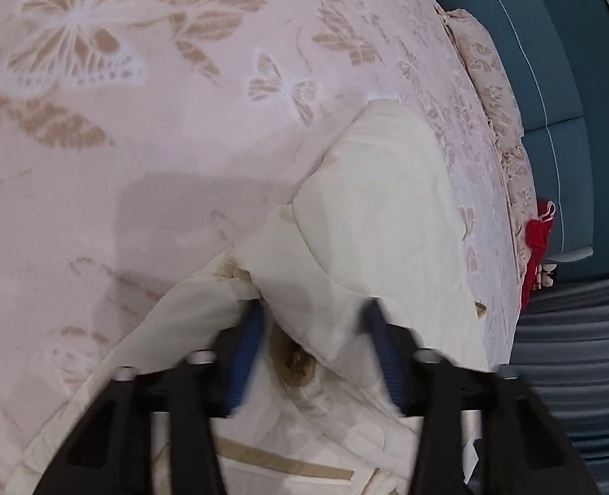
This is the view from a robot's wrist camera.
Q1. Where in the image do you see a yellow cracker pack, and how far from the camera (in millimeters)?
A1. I can't answer that: there isn't a yellow cracker pack in the photo.

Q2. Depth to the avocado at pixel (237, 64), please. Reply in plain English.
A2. I don't see an avocado.

